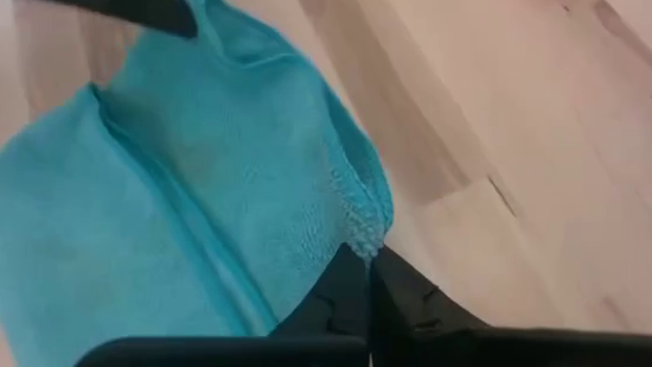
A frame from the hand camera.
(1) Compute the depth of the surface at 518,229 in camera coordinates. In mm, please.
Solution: Approximately 162 millimetres.
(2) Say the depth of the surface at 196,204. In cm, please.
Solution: Roughly 18.1 centimetres.
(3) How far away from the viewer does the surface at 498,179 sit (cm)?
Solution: The surface at 498,179 sits about 17.0 centimetres away.
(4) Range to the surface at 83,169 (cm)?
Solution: The surface at 83,169 sits about 19.6 centimetres away.
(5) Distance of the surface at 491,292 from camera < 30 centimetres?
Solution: yes
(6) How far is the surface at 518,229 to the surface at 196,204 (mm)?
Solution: Close to 144 millimetres.
